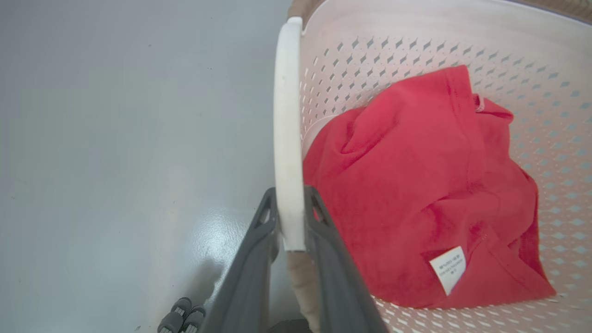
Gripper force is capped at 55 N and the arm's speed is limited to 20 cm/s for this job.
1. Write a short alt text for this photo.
Gripper at a laundry basket's rim
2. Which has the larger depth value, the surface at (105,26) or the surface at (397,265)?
surface at (105,26)
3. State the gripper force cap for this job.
The gripper force is capped at 55 N.
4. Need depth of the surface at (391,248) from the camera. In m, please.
0.160
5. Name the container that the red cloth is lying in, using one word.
Basket
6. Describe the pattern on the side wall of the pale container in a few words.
Rows of small holes
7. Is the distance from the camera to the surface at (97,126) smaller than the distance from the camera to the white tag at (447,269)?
no
